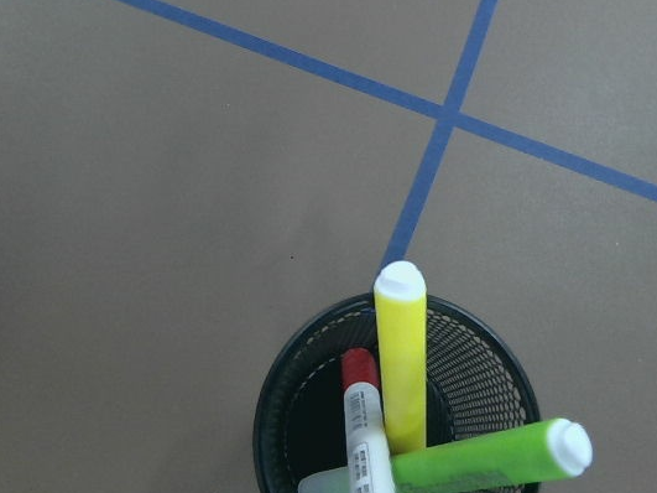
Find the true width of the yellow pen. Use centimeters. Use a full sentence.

For the yellow pen, the width is 1.4 cm.

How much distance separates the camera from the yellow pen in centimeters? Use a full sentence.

The distance between the lens and the yellow pen is 17.0 cm.

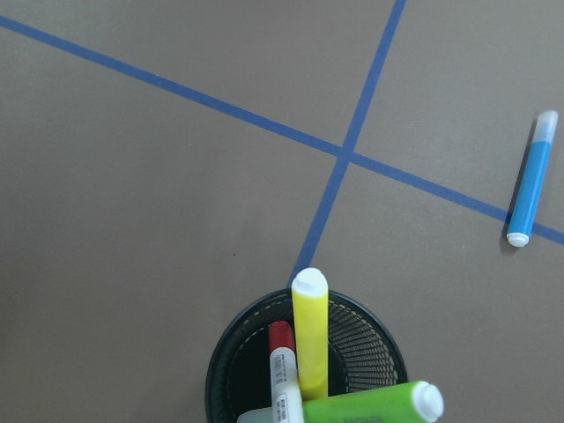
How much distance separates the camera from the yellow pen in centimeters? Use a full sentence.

The distance between the lens and the yellow pen is 17.2 cm.

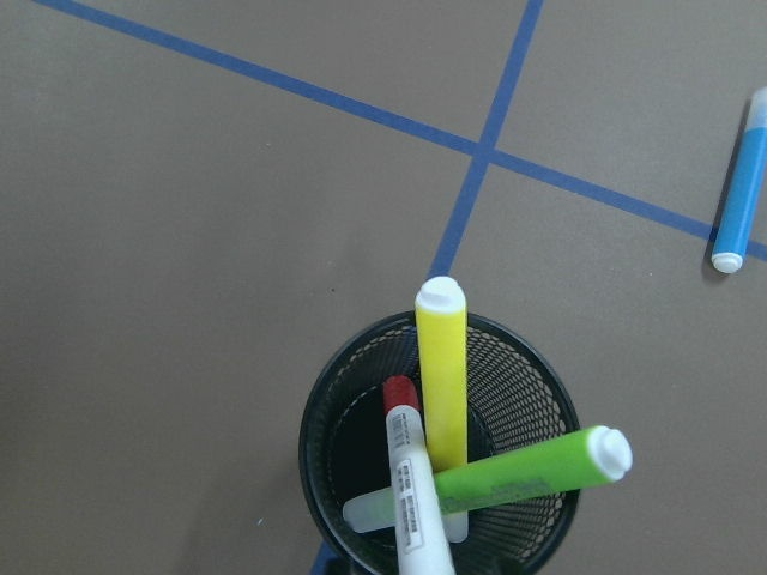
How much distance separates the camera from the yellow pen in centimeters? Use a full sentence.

The distance between the lens and the yellow pen is 16.9 cm.

